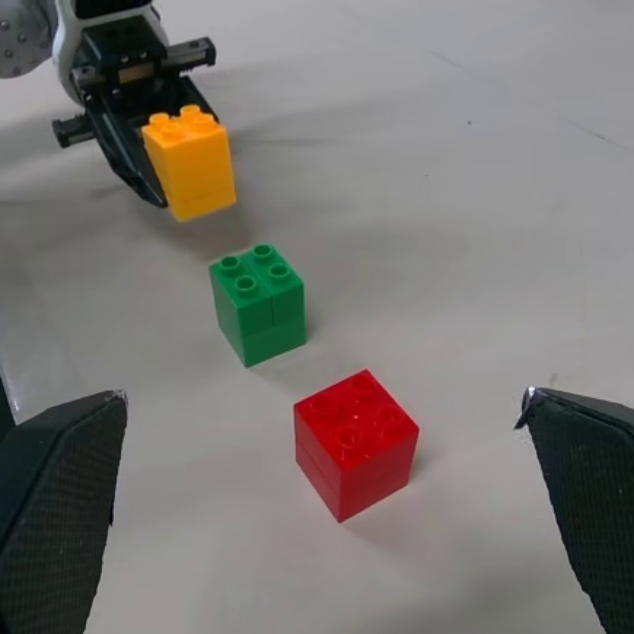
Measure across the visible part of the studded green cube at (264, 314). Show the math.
True span: about 4.6 cm
Edge pixels: (242, 253), (279, 353)
Span in the image = sqrt((279 - 242)^2 + (353 - 253)^2) = 107 px
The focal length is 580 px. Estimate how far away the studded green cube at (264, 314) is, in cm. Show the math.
Depth = focal length * true span / span in the image = 580 * 4.6 / 107 = 24.9 cm
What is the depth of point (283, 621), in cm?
17.9
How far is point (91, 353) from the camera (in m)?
0.264
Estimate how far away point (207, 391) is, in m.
0.245
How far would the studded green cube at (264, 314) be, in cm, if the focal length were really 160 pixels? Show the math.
Depth = focal length * true span / span in the image = 160 * 4.6 / 107 = 6.9 cm
